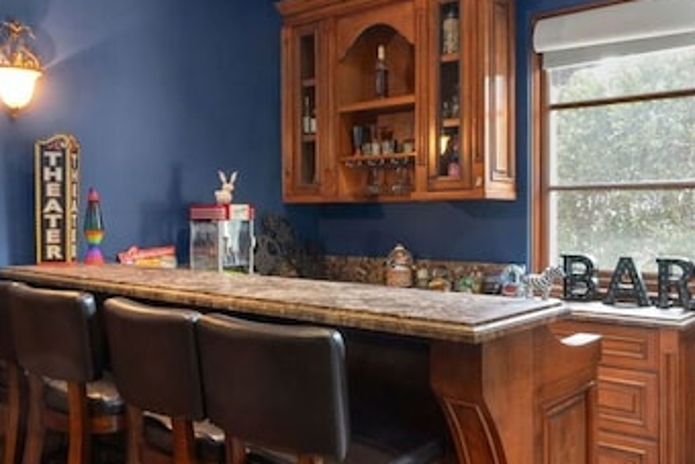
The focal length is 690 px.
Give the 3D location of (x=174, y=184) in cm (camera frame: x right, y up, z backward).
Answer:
(-93, 26, -377)

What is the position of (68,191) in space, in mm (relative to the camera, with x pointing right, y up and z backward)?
(-1260, 189, -3180)

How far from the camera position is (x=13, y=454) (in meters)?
2.51

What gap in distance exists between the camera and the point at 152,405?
1.82 metres

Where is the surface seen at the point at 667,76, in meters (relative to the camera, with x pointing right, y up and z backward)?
(1.54, 0.75, -3.21)

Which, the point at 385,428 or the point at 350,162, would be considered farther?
the point at 350,162

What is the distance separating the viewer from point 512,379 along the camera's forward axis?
1.65m

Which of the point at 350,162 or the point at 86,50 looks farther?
the point at 350,162

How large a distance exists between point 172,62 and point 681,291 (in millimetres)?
2789

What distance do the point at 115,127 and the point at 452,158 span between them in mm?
1729

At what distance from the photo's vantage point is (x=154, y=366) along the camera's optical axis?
1781 millimetres

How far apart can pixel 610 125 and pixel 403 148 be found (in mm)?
1118

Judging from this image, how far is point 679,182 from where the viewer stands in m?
3.18

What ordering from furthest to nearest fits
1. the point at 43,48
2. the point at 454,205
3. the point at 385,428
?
the point at 454,205 > the point at 43,48 > the point at 385,428

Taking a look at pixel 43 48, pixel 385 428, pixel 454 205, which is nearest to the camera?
pixel 385 428

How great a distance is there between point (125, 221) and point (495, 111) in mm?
1966

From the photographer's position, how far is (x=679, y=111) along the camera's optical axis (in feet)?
10.4

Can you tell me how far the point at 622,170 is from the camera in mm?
3380

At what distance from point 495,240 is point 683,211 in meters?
0.99

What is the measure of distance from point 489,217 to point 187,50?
1917 mm

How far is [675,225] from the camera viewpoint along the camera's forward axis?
10.5ft

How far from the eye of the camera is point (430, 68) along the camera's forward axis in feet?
11.8

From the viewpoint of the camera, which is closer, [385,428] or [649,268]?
[385,428]
